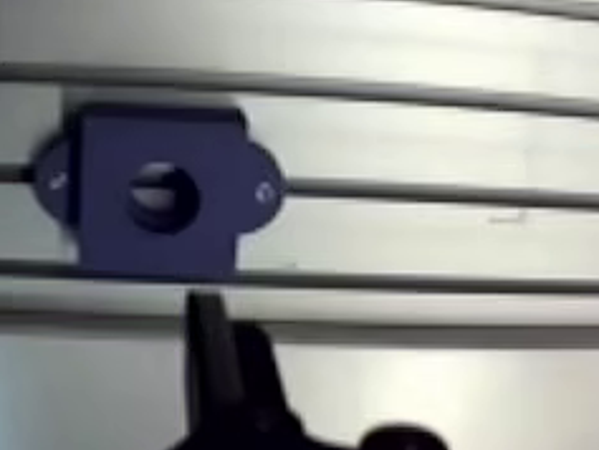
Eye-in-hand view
| sensor-to-point at (514, 155) distance | 0.487 m |
| sensor-to-point at (92, 117) distance | 0.421 m |
| sensor-to-point at (137, 266) distance | 0.452 m |
| sensor-to-point at (307, 269) distance | 0.492 m |
